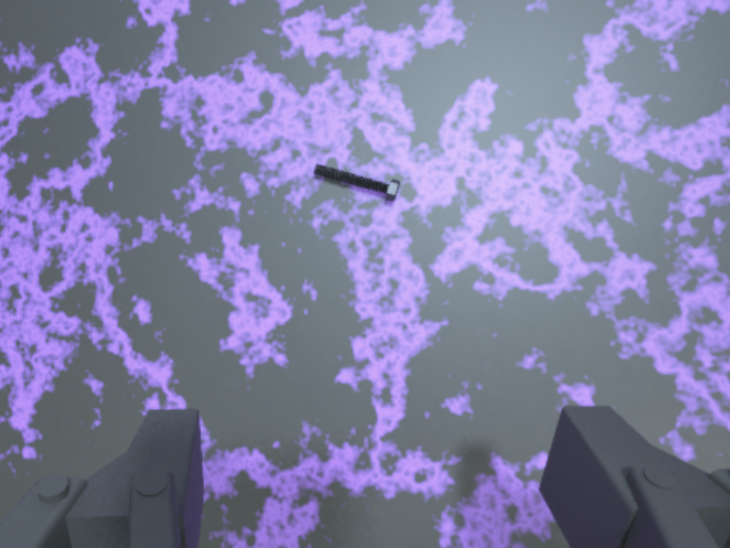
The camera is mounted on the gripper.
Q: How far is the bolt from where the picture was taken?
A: About 19.1 centimetres.
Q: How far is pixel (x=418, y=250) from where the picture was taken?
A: About 19.1 centimetres.
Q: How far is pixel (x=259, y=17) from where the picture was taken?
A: About 20.6 centimetres.
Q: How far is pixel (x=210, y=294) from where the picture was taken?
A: About 20.4 centimetres.
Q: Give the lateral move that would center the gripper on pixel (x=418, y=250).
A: Probably 2.8 centimetres to the right.
